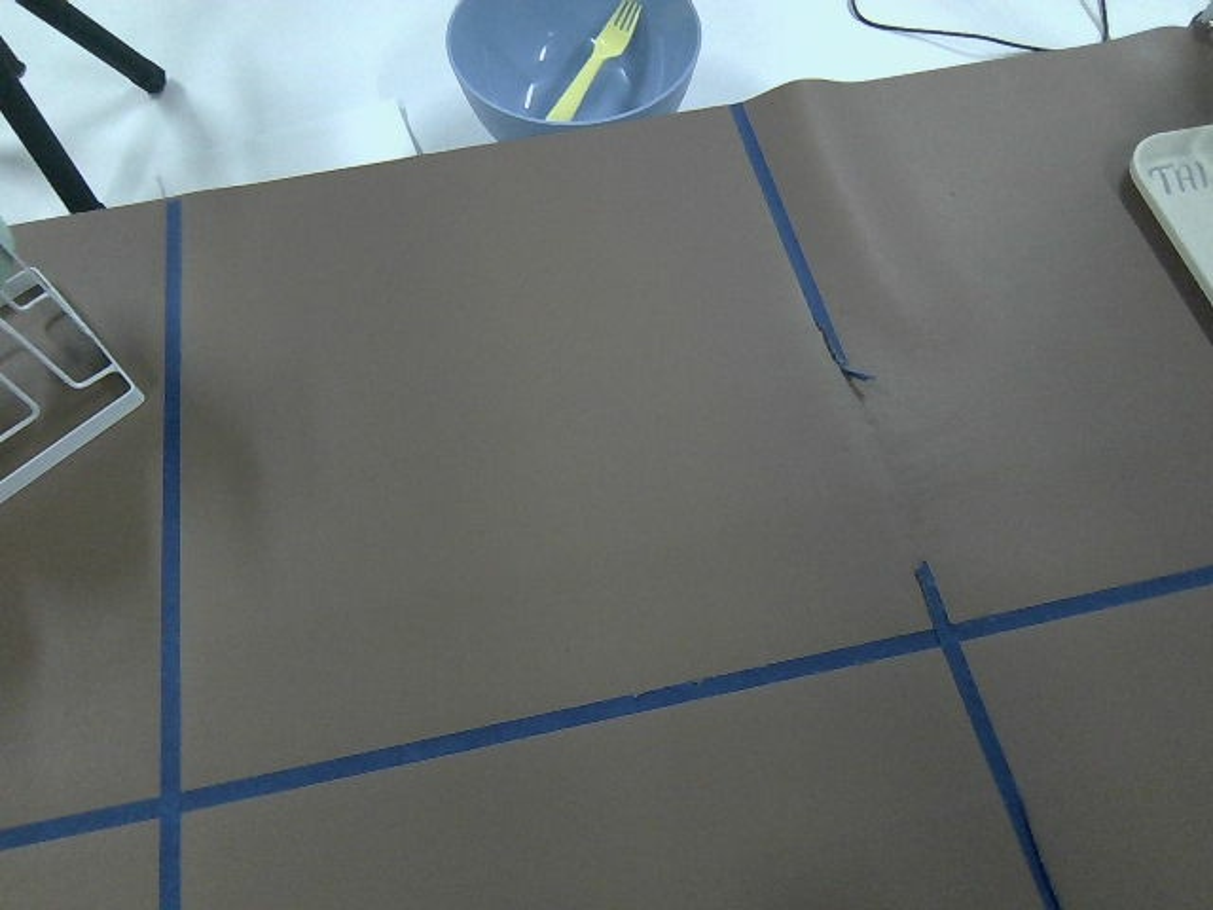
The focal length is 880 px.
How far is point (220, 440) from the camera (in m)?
0.521
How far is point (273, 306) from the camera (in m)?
0.562
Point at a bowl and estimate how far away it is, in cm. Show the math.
Position in the image: (516, 52)
Opposite edges: (453, 70), (692, 70)
Size in pixels = 692 - 453 = 239 px
Actual size: about 18.2 cm
Distance = focal length * actual size / size in pixels = 880 * 18.2 / 239 = 67.0 cm
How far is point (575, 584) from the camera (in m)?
0.479
